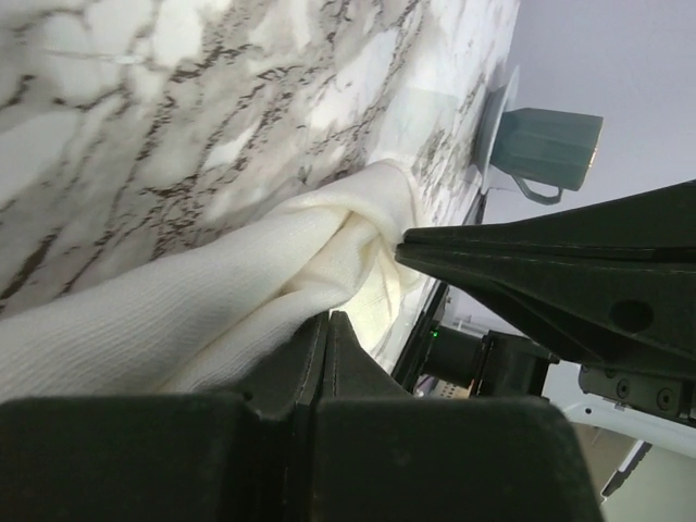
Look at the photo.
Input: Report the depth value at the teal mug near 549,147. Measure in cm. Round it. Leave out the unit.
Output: 46
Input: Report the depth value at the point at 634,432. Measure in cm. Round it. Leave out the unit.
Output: 39
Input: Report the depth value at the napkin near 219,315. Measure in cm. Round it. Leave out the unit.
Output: 9
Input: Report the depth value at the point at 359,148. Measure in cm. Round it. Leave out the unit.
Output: 18
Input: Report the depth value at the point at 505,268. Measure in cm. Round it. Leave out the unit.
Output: 13
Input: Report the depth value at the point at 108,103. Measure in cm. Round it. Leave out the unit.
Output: 7
